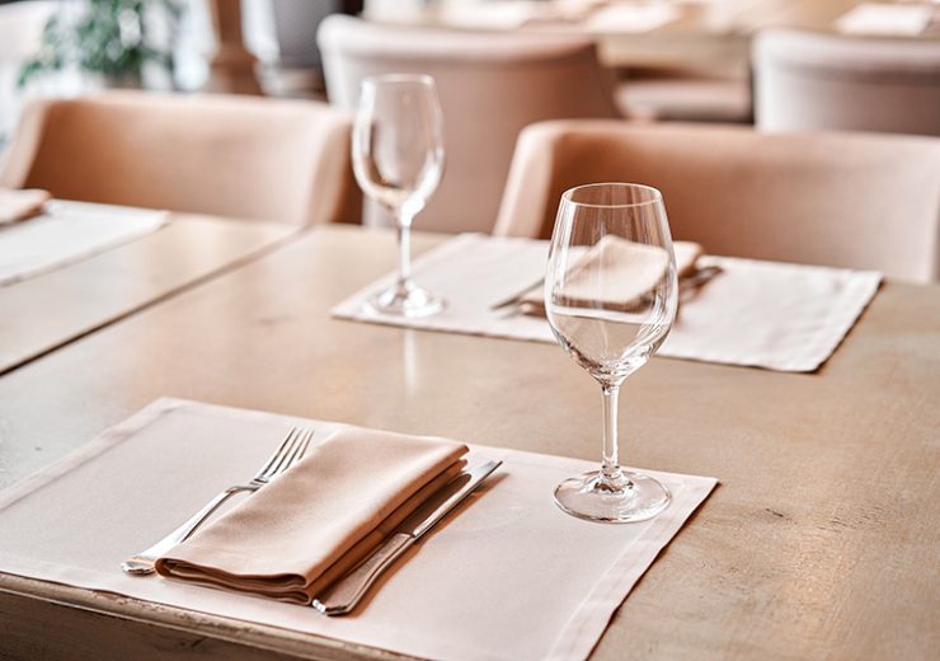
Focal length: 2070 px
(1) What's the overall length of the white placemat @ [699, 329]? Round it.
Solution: About 0.4 m, I think.
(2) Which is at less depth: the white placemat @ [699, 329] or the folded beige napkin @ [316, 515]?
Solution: The folded beige napkin is the nearer one.
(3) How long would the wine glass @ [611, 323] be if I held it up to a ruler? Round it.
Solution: Best guess, 0.2 m.
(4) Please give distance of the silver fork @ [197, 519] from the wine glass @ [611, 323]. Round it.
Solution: Close to 0.3 m.
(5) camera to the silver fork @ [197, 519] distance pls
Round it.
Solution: Looks like 1.2 m.
